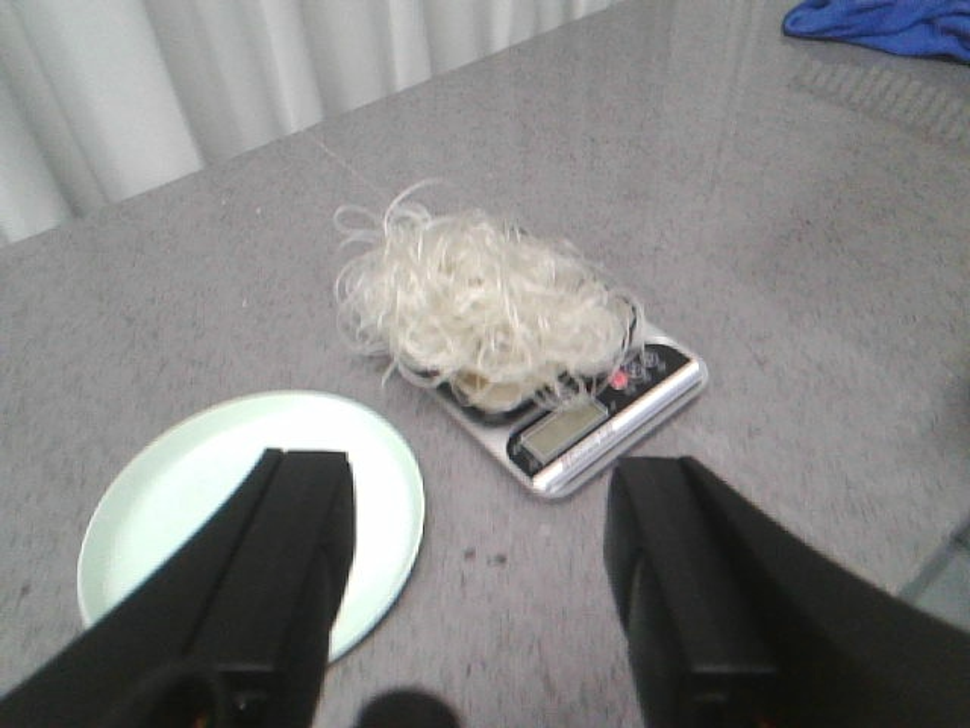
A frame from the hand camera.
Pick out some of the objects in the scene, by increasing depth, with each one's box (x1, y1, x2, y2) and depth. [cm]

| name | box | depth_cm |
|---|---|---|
| pile of white noodles | [335, 188, 643, 413] | 41.4 |
| silver digital kitchen scale | [435, 323, 708, 499] | 43.0 |
| white plate | [77, 391, 424, 660] | 44.1 |

